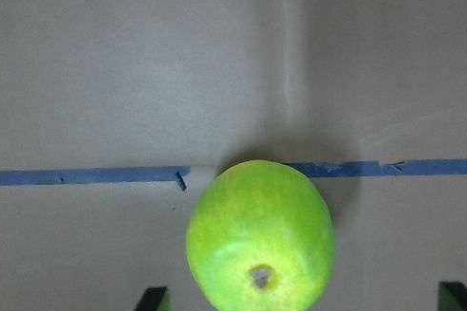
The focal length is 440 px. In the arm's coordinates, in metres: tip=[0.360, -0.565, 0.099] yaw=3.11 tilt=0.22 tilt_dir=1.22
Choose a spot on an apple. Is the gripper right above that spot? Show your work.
Apple: at (261, 235)
Where the gripper would land: (301, 232)
Gap right in the picture ≈ -0.018 m
Gap up in the picture ≈ -0.002 m
Picture right, in the arm's axes = (cos(yaw), sin(yaw)) = (cos(3.11), sin(3.11)) = (-1.000, 0.032)
Picture up, in the arm's axes = (-sin(yaw), cos(yaw)) = (-0.032, -1.000)
Move = gap right × picture right + gap up × picture up = -0.018 × (-1.000, 0.032) + (-0.002) × (-0.032, -1.000) = (0.018, 0.001) m
New position = tip + move = (0.360, -0.565) + (0.018, 0.001) = (0.378, -0.564) m
Distance to move = √(0.018² + 0.001²) = 0.018 m
Lined up (within 0.02 m)? 0.018 < 0.02, so yes
